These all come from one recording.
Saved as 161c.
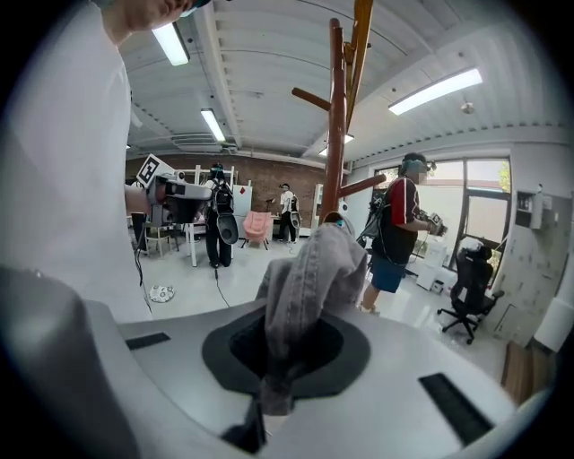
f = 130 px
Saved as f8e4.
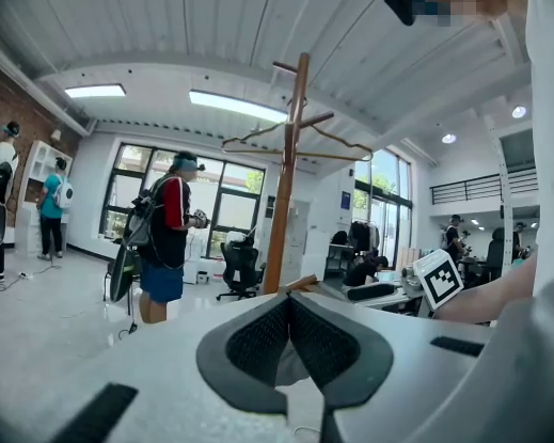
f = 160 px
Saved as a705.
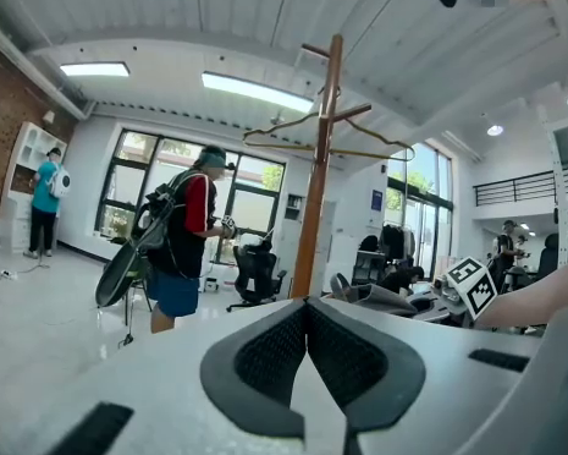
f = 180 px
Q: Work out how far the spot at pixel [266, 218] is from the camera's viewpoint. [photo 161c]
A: 3.55 m.
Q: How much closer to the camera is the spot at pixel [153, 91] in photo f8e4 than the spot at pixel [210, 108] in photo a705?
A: 0.92 m.
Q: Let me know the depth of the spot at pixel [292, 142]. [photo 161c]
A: 3.46 m.
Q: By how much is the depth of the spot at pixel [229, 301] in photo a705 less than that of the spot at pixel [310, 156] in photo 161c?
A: 1.60 m.
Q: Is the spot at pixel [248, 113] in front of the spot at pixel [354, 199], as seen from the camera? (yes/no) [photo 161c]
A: Yes.
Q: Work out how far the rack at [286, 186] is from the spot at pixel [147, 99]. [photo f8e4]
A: 3.29 m.
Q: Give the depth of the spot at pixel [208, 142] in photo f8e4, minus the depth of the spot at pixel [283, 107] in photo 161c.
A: 1.05 m.
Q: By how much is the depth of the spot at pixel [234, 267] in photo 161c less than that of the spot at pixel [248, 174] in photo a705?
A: 1.36 m.
